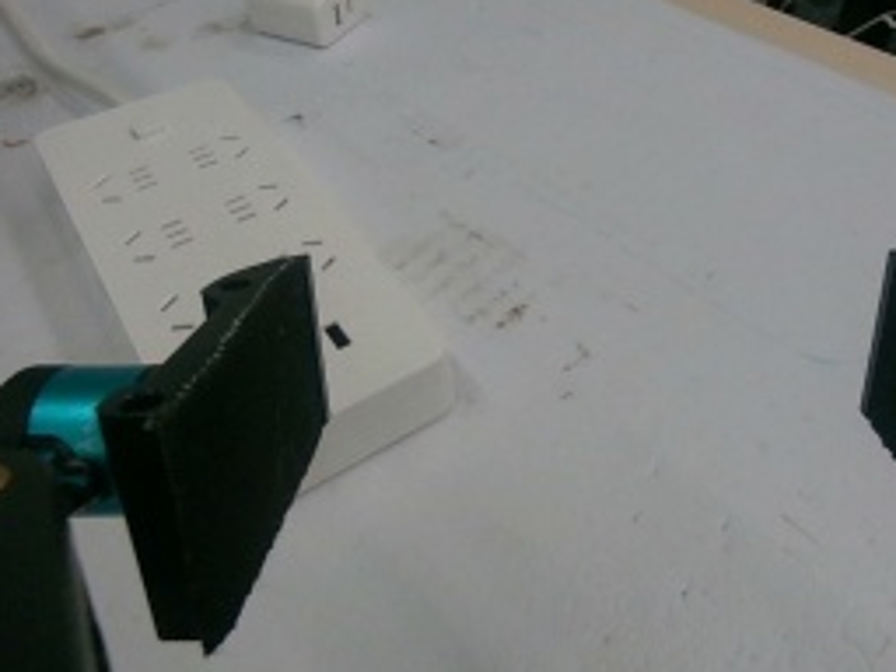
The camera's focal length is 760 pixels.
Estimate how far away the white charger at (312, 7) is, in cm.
43.0
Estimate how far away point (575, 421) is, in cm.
26.4
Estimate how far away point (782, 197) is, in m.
0.349
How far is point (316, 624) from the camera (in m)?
0.217
